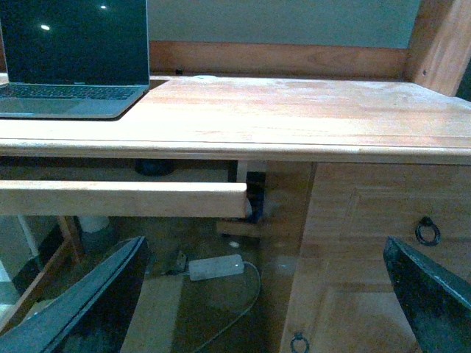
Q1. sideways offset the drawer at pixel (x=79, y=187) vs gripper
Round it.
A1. The side-to-side move that centers the gripper on the drawer at pixel (x=79, y=187) is 0.19 metres to the left.

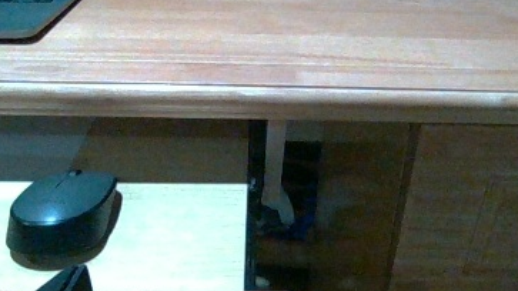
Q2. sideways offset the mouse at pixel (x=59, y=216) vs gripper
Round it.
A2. The side-to-side move that centers the gripper on the mouse at pixel (x=59, y=216) is 0.13 metres to the left.

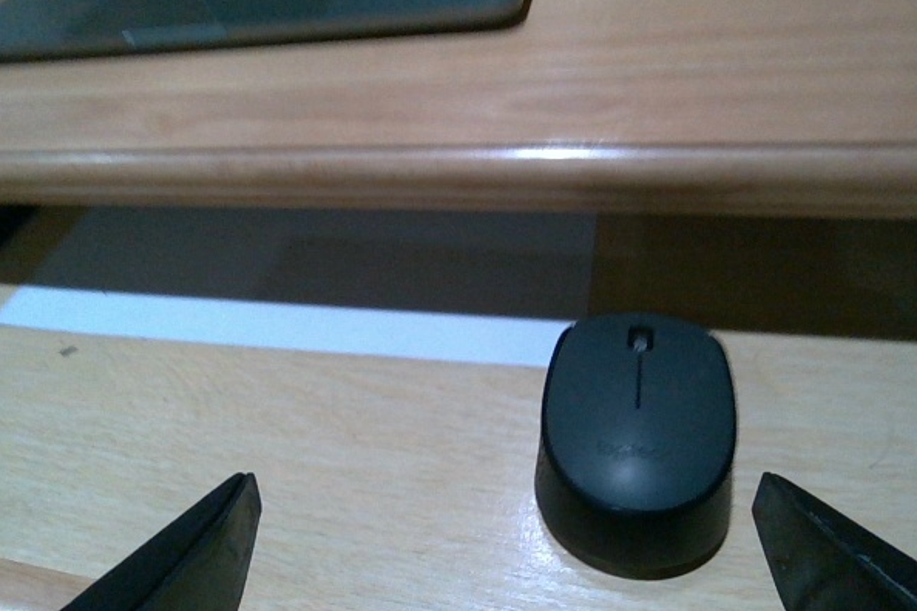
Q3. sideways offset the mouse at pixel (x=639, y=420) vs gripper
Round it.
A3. The side-to-side move that centers the gripper on the mouse at pixel (x=639, y=420) is 0.05 metres to the right.

